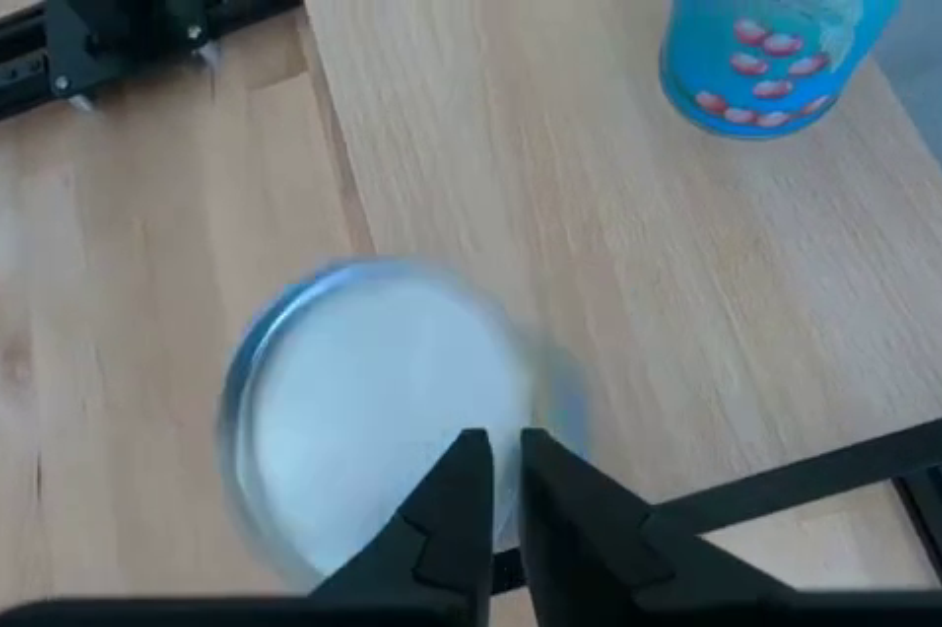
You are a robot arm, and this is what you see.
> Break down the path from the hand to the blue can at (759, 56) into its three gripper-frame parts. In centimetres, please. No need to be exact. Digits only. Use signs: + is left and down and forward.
-9, -7, 11
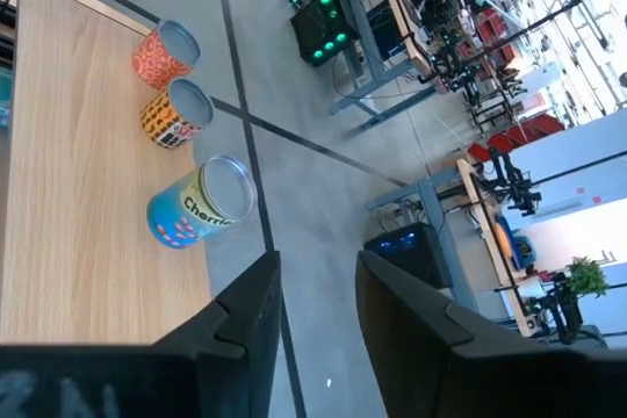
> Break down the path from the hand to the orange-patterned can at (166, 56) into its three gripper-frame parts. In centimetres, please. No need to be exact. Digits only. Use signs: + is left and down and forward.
14, -7, 36
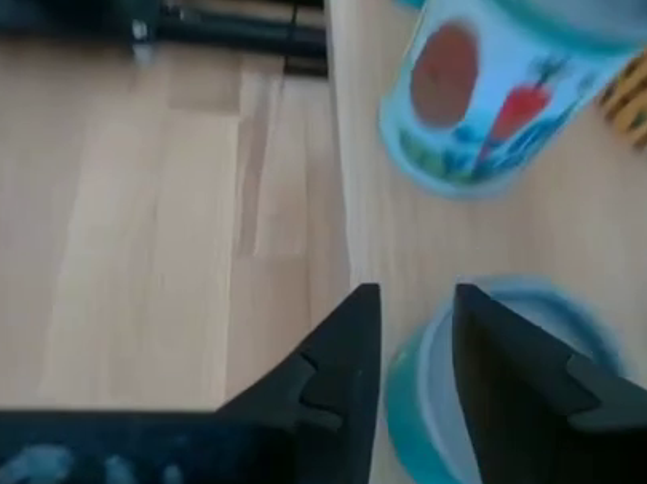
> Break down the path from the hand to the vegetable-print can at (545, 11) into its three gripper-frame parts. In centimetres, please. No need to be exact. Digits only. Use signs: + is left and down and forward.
-3, -6, 4
